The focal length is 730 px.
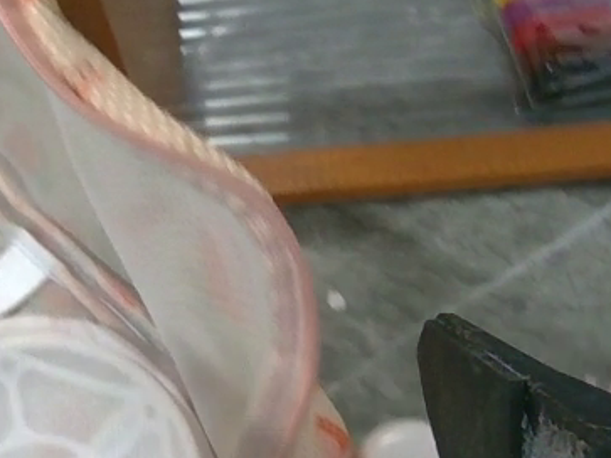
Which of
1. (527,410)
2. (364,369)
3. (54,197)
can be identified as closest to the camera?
(527,410)

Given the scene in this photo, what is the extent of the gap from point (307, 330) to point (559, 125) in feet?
0.626

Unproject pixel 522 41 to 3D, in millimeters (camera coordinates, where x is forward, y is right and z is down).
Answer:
(308, 87, -76)

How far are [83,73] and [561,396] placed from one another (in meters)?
0.116

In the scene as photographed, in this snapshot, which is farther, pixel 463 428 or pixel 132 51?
pixel 132 51

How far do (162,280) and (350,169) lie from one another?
10.3 cm

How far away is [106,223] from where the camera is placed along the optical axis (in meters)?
0.225

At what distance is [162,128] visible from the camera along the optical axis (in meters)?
0.154

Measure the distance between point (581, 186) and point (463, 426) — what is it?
21.3cm

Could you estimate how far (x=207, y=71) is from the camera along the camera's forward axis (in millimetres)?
331

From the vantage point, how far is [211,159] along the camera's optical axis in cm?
15.4

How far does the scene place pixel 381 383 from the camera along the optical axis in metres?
0.278

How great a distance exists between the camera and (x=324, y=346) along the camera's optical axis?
0.283m

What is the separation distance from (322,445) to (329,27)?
0.197 m

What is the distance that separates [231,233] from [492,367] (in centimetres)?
7.1

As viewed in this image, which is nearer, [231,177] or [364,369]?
[231,177]

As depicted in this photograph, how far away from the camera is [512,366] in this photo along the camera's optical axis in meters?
0.110

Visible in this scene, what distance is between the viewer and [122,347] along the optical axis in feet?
0.885

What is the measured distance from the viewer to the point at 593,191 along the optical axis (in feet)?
1.018

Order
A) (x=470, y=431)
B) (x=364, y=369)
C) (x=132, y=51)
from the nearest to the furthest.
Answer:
(x=470, y=431), (x=132, y=51), (x=364, y=369)

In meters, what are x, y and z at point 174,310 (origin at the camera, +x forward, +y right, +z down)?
(0.215, -0.040, 0.024)

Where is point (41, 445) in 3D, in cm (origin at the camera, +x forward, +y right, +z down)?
(26.5, -10.0, 8.2)

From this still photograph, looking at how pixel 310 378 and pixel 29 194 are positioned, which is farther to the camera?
pixel 29 194
